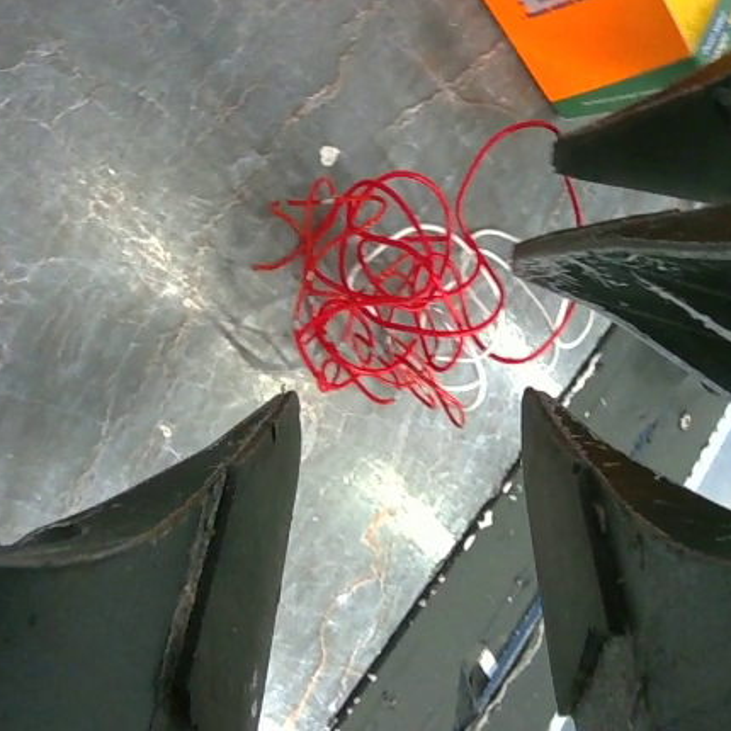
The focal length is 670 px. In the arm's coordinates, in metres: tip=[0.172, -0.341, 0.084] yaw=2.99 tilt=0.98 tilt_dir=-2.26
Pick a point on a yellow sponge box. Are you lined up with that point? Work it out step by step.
Yellow sponge box: at (614, 4)
Going straight down, the gripper lands at: (265, 373)
Error right in the picture ≈ 0.097 m
Error up in the picture ≈ 0.118 m
Picture right, in the arm's axes = (cos(yaw), sin(yaw)) = (cos(2.99), sin(2.99)) = (-0.989, 0.151)
Picture up, in the arm's axes = (-sin(yaw), cos(yaw)) = (-0.151, -0.989)
Move = error right × picture right + error up × picture up = 0.097 × (-0.989, 0.151) + 0.118 × (-0.151, -0.989) = (-0.114, -0.102) m
Goal = tip + move = (0.172, -0.341) + (-0.114, -0.102) = (0.058, -0.443) m
Distance to move = √((-0.114)² + (-0.102)²) = 0.153 m
Lined up (within 0.02 m)? 0.153 ≥ 0.02, so no
